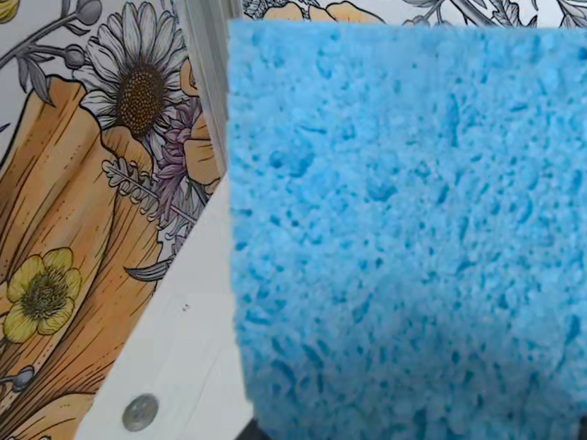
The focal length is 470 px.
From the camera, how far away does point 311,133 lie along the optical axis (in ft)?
0.235

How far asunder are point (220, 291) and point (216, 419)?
2.12 inches

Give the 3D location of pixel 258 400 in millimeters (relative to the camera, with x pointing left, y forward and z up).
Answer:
(4, 84, -26)

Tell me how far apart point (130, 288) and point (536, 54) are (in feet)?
1.480

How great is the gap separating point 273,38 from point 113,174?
1.202 feet

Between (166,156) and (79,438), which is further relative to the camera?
(166,156)

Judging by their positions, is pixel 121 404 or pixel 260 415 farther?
pixel 121 404

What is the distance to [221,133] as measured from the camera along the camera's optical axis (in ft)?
1.737

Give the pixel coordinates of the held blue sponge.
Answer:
(429, 205)

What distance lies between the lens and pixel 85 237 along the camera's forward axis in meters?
0.405

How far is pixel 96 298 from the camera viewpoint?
0.435 m

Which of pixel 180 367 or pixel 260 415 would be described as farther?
pixel 180 367

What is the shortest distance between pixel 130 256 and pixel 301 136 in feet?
1.351

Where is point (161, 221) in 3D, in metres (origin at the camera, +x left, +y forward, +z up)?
(0.112, 0.489, 0.002)

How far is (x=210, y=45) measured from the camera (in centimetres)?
45.4

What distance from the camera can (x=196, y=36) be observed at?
17.56 inches

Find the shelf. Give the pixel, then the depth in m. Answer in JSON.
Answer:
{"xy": [165, 338], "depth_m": 0.236}

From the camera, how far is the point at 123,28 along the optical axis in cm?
38.0

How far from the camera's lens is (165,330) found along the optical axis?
23.8 cm
